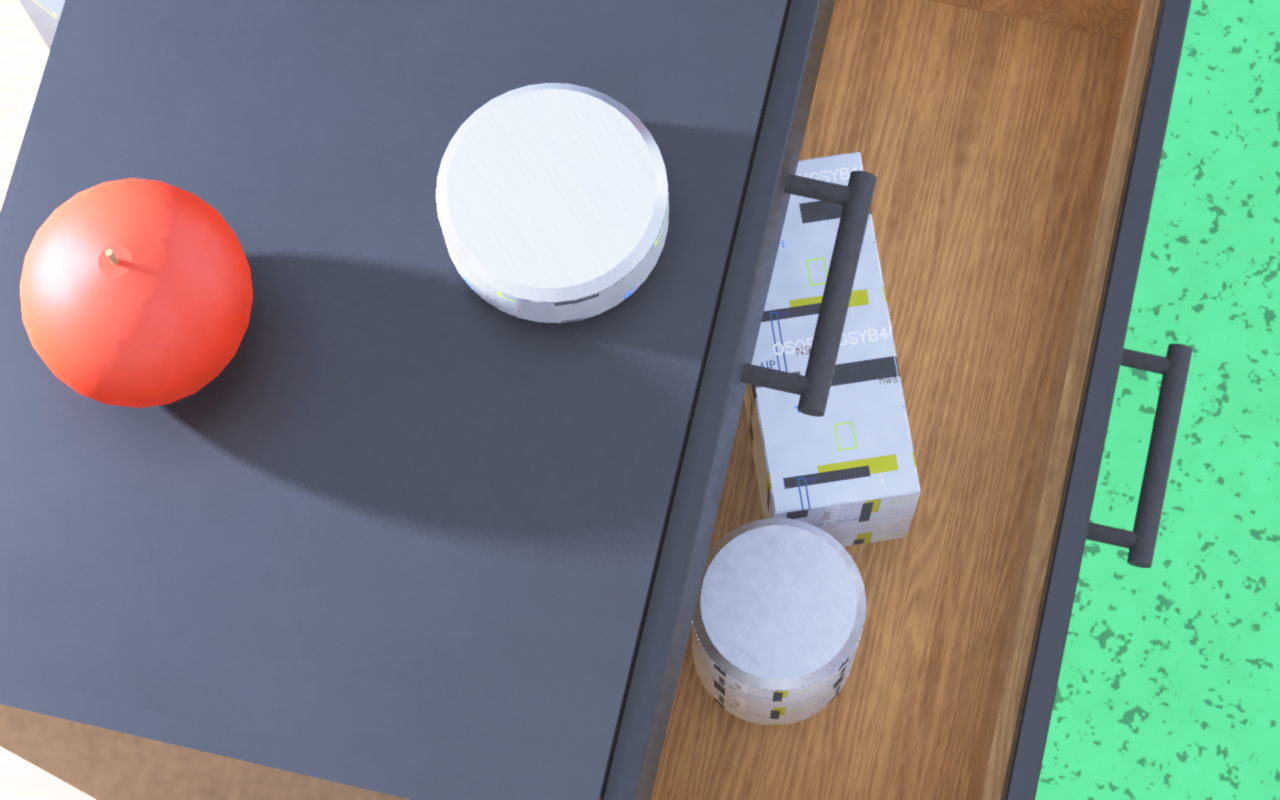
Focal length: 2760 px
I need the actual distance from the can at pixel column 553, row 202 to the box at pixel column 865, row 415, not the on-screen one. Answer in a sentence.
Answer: Taking depth into account, the can at pixel column 553, row 202 and the box at pixel column 865, row 415 are 0.25m apart.
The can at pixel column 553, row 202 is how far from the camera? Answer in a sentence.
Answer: In this image, the depth of the can at pixel column 553, row 202 is roughly 1.01m.
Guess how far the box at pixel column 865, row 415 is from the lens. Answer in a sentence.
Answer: In this image, the depth of the box at pixel column 865, row 415 is roughly 1.20m.
